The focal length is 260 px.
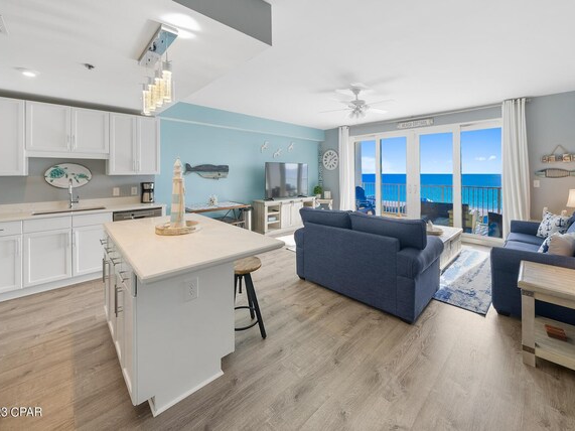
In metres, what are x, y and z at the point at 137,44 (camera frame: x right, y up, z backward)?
(-1.12, 1.28, -2.00)

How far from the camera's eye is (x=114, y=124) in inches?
144

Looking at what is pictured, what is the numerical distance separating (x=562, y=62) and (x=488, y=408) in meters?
3.78

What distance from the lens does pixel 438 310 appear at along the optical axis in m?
2.53

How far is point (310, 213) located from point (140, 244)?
1.94 meters

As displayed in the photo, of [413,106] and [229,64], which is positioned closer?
[229,64]

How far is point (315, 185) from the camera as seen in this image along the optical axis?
7.45m

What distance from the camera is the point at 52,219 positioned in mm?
3106

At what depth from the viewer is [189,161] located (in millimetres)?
4798

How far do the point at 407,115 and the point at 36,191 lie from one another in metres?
6.32

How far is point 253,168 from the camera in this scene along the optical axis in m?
5.81

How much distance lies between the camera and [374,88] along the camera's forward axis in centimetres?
378

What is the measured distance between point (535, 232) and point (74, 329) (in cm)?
558

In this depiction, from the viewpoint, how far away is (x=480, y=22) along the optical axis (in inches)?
85.8

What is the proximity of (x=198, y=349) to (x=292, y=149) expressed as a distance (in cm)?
561

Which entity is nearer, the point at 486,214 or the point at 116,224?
the point at 116,224

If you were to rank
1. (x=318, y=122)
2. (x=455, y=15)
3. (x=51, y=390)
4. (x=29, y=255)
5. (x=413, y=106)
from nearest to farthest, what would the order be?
(x=51, y=390), (x=455, y=15), (x=29, y=255), (x=413, y=106), (x=318, y=122)

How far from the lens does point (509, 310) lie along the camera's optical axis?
2351 mm

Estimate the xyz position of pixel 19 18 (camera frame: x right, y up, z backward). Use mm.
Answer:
(-1677, 1235, -1686)

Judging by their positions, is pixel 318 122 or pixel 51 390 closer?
pixel 51 390

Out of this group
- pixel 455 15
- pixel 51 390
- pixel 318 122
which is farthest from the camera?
pixel 318 122

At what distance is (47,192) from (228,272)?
3359 mm

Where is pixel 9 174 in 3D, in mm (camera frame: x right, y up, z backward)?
(-3154, 465, -3059)
